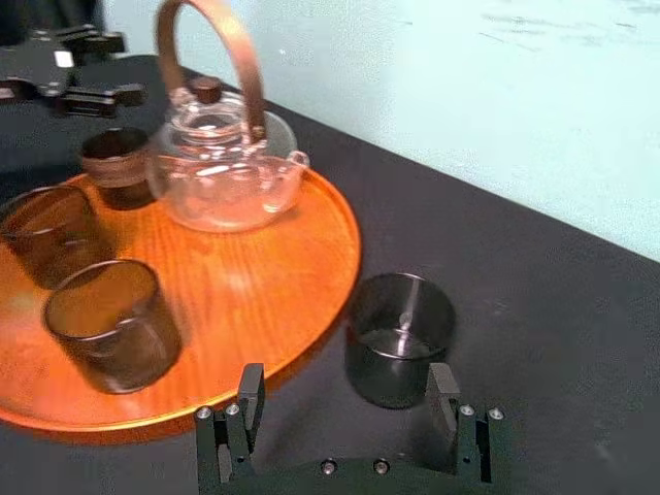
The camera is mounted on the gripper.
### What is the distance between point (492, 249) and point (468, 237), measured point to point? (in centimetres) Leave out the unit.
2.4

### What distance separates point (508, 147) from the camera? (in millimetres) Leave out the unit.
396

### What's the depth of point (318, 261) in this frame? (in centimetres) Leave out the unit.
34.9

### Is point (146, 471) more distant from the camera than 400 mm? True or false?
False

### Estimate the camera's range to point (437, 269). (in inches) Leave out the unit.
13.5

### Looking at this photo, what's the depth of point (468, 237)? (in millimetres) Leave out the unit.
372

